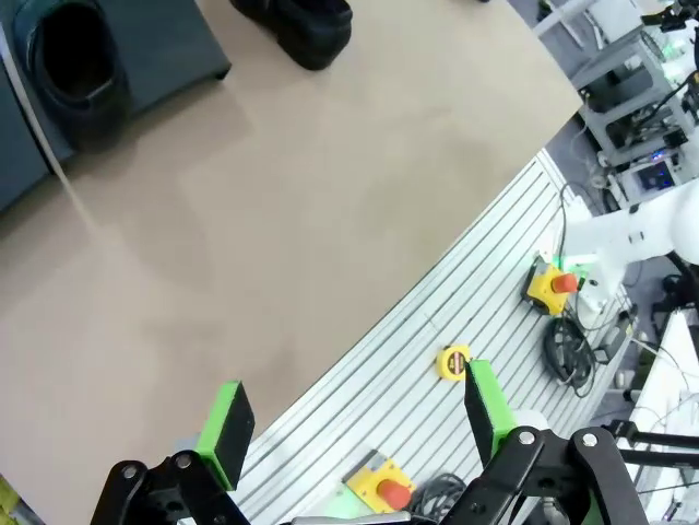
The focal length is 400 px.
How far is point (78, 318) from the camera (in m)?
0.344
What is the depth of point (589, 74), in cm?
187.0
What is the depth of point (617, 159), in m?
2.081
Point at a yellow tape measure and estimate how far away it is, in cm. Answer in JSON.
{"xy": [452, 362], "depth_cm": 64.4}
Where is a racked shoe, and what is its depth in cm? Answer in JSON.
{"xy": [71, 67], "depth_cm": 27.7}
